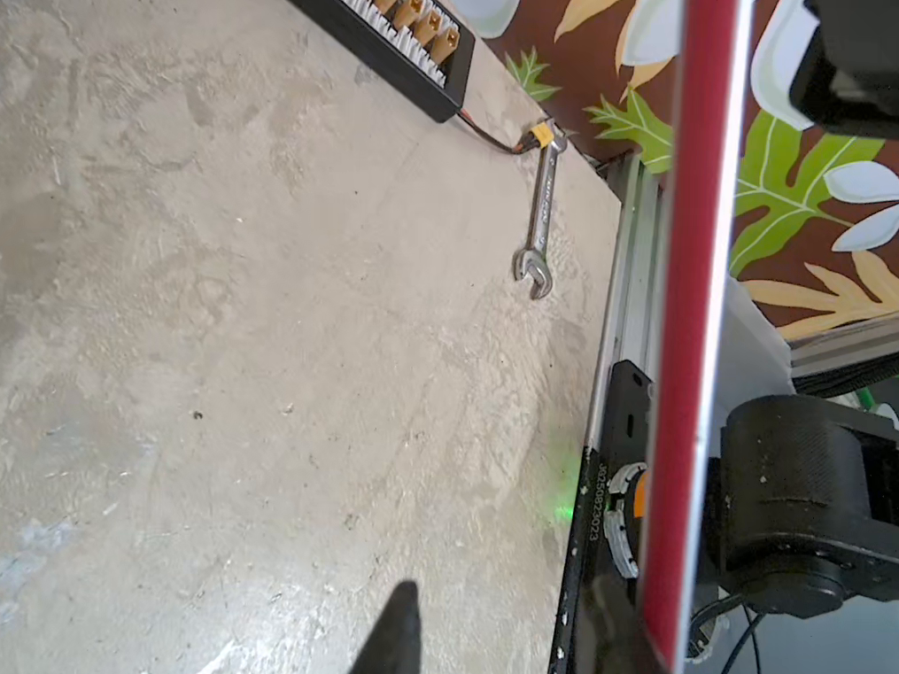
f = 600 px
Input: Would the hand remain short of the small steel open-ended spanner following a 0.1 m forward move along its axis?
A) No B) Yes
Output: B)
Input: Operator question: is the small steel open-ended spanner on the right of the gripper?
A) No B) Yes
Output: B)
